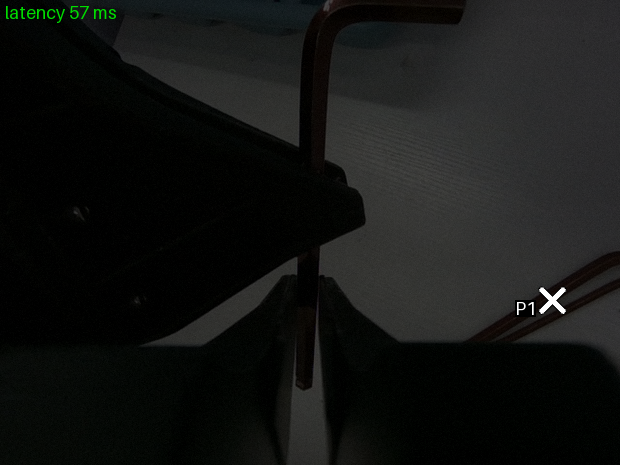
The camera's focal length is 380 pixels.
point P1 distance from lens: 28 cm
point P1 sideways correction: 18 cm right
